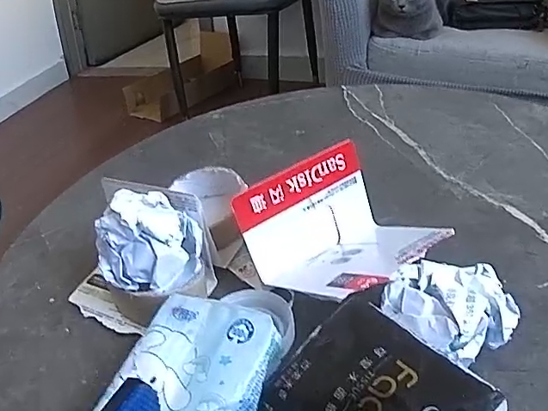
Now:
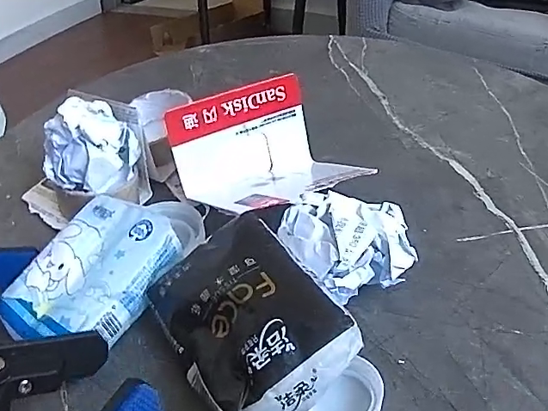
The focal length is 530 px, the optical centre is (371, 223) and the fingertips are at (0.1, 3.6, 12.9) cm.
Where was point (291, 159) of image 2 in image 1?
[356, 228]
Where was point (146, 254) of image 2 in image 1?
[256, 357]
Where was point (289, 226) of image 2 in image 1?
[394, 304]
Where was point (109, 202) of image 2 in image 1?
[188, 302]
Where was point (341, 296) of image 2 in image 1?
[467, 367]
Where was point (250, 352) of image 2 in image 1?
out of view
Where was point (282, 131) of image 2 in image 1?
[346, 200]
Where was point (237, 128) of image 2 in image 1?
[303, 204]
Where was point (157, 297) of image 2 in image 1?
[277, 400]
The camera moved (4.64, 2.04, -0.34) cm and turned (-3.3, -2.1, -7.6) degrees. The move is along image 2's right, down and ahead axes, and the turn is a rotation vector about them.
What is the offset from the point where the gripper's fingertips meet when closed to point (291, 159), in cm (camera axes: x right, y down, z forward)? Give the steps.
Match in image 1: (356, 228)
Lens distortion: small
With the camera's turn undone = (356, 228) rotated by (3.3, 2.1, 7.6) degrees = (377, 197)
Disparity in x = 377 − 291 = 86 px
Pixels from centre = 377 − 371 = 6 px
Depth = (focal length × move right − pixels from centre × move ahead) / disparity = (530 × 4.64 − 6 × (-0.34)) / 86 = (2459.2 − (-2.04)) / 86 = 2461.24 / 86 = 28.6 cm
Right of the camera = (x − centre x) × depth / focal length = (291 − 371) × 28.6 / 530 = -4.3 cm
Down from the camera = (y − centre y) × depth / focal length = (159 − 223) × 28.6 / 530 = -3.5 cm
From the fingertips = (right, down, depth) − fingertips = (-4.3, -3.5, 28.6) − (0.1, 3.6, 12.9) = (-4.4, -7.1, 15.7) cm
Would the fingertips close on that exact spot? no
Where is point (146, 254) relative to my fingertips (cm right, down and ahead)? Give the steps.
Match in image 1: (256, 357)
Lens distortion: too large to triangulate
Depth ≈ 19.3 cm
Right of the camera ≈ -8.8 cm
Down from the camera ≈ 1.2 cm
From the fingertips = (right, down, depth) − fingertips = (-8.8, 1.2, 19.3) − (0.1, 3.6, 12.9) = (-8.9, -2.4, 6.4) cm
Would the fingertips close on that exact spot? no
